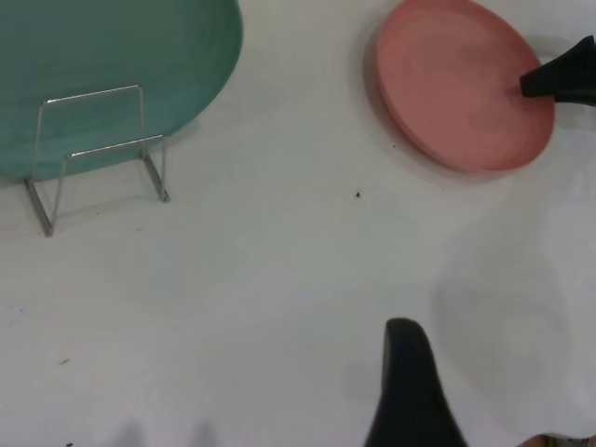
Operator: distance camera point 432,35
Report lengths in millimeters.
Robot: 577
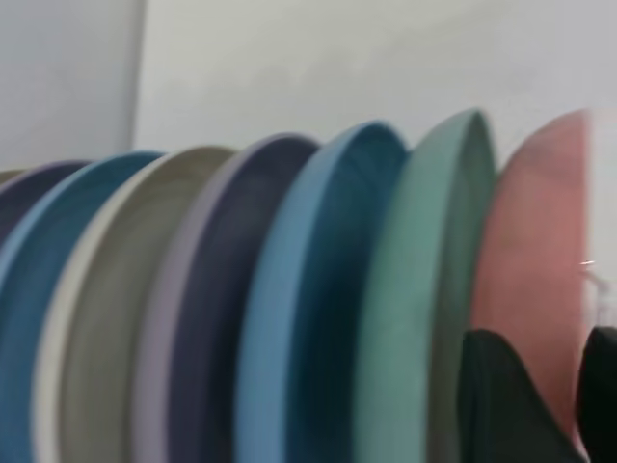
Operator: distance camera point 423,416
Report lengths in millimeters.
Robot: 150
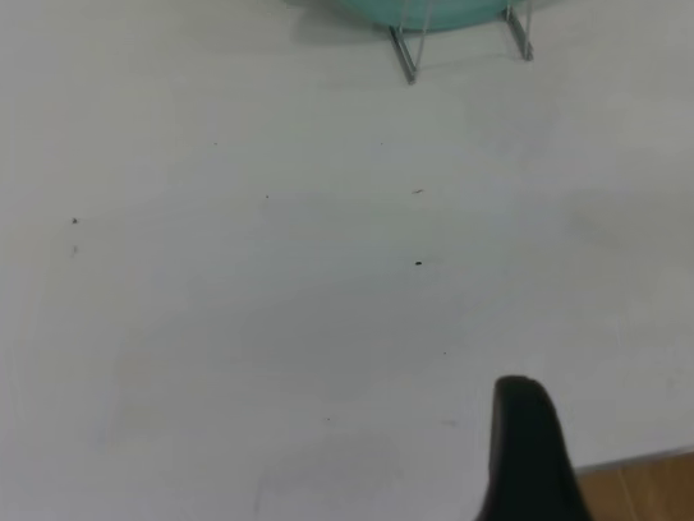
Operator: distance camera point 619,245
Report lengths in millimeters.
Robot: 471
